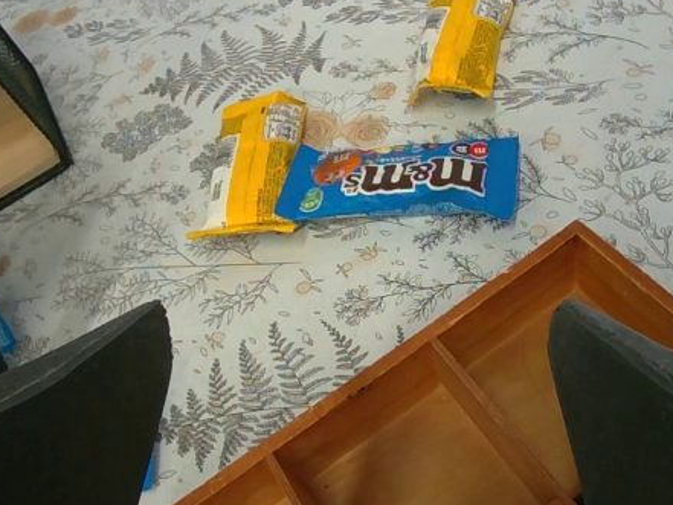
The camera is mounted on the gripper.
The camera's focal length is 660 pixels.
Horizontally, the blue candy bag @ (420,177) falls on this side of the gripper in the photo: right
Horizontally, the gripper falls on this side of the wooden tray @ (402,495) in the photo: left
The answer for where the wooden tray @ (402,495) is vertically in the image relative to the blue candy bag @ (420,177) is down.
